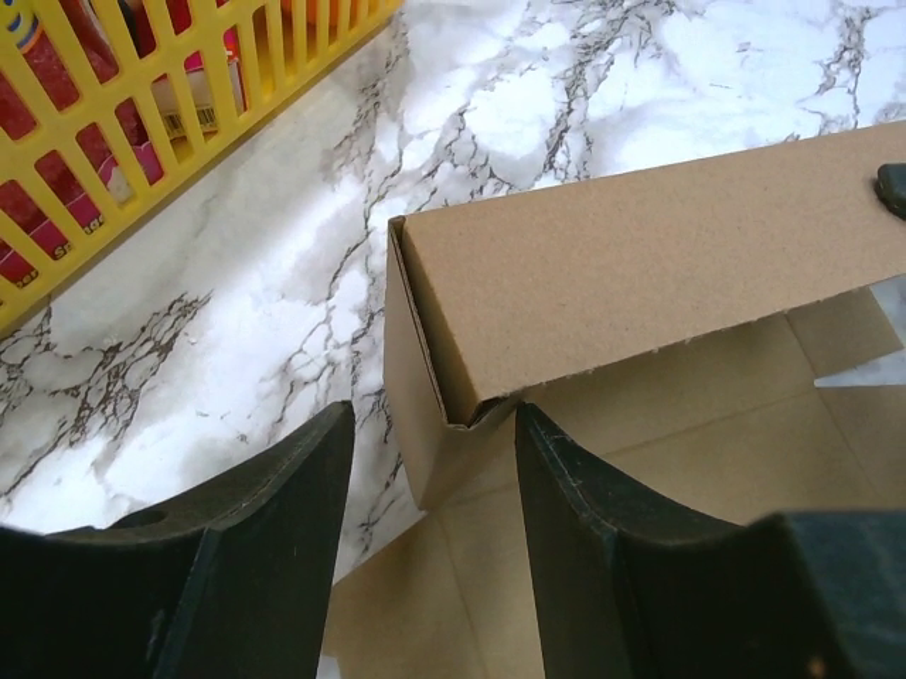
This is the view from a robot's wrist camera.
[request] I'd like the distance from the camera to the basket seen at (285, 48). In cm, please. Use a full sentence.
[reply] The estimated depth of the basket from the camera is 23.7 centimeters.
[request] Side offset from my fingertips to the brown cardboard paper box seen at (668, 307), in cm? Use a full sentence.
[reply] The left/right displacement of the brown cardboard paper box relative to the tool tip is 5.3 centimeters to the right.
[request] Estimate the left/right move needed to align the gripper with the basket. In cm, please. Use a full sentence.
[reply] To line the gripper up with the basket, it needs to move 6.7 centimeters to the left.
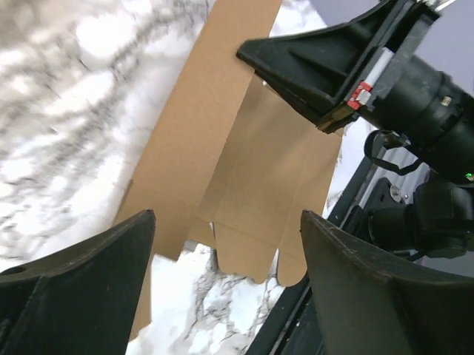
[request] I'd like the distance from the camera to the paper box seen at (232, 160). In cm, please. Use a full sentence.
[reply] The estimated depth of the paper box from the camera is 33.3 centimeters.
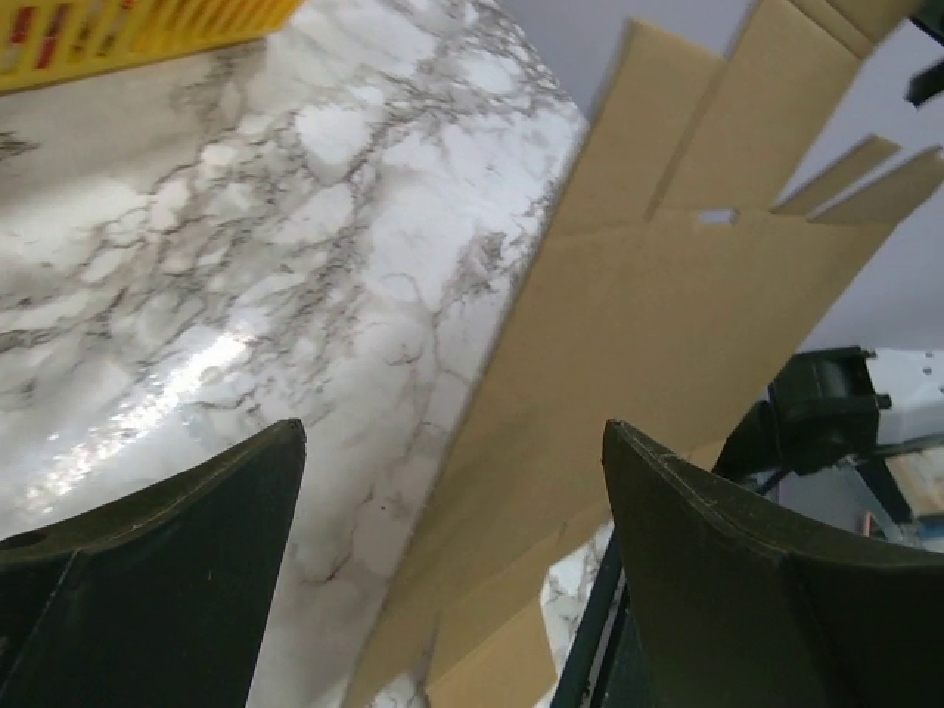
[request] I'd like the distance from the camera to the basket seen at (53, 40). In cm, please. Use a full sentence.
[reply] The estimated depth of the basket from the camera is 23.5 centimeters.
